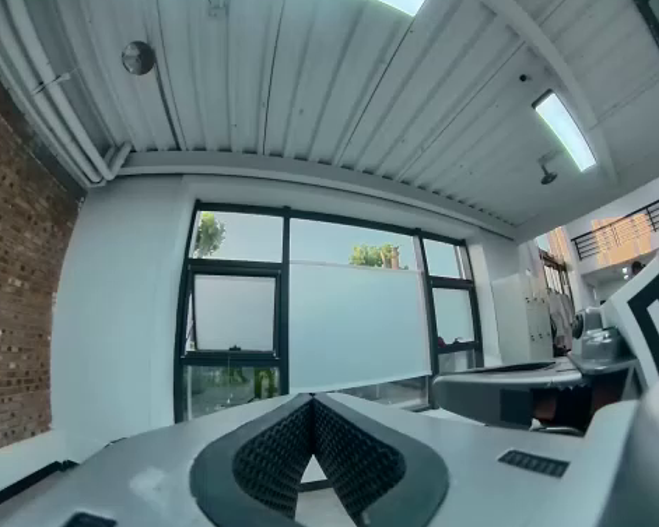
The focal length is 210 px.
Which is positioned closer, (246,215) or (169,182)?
(169,182)

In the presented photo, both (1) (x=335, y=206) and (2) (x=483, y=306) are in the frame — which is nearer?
(1) (x=335, y=206)

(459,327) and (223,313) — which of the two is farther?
(459,327)

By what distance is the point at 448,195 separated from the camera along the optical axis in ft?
8.14

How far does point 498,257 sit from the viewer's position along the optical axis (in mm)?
2772

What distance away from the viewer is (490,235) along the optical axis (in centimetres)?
286.6

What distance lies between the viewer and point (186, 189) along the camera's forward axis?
5.339 feet

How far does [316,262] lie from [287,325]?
70.6 cm

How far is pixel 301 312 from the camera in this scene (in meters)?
1.88

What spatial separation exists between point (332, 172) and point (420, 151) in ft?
2.84

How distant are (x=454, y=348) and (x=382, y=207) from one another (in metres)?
1.88

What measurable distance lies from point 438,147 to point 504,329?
7.401 ft

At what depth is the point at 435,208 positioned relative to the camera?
2459mm

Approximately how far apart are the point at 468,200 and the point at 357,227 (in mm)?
1576

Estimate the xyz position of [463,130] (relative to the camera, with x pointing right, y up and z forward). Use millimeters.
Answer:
(1199, 1201, 1618)

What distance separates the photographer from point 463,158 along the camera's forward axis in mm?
1921

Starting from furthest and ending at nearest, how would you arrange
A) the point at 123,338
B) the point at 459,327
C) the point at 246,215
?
1. the point at 459,327
2. the point at 246,215
3. the point at 123,338

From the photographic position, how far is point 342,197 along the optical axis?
2121 mm

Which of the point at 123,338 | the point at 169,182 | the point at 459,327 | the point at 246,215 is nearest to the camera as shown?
the point at 123,338

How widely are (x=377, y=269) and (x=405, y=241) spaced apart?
2.170 feet

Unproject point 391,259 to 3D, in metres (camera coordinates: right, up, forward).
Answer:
(0.729, 0.056, 2.495)

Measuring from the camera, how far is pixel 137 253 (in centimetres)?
129.9

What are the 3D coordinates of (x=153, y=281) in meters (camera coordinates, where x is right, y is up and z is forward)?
(-1.318, -0.103, 1.280)
